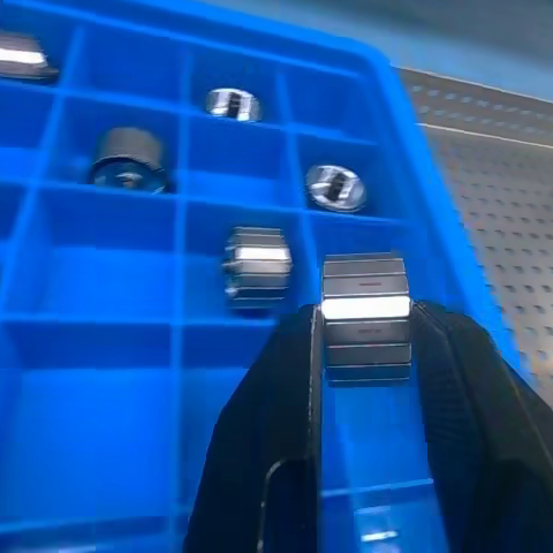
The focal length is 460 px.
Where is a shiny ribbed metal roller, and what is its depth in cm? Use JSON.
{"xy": [366, 302], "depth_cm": 10.1}
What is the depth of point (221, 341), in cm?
16.1
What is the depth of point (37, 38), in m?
0.196
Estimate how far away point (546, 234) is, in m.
0.350
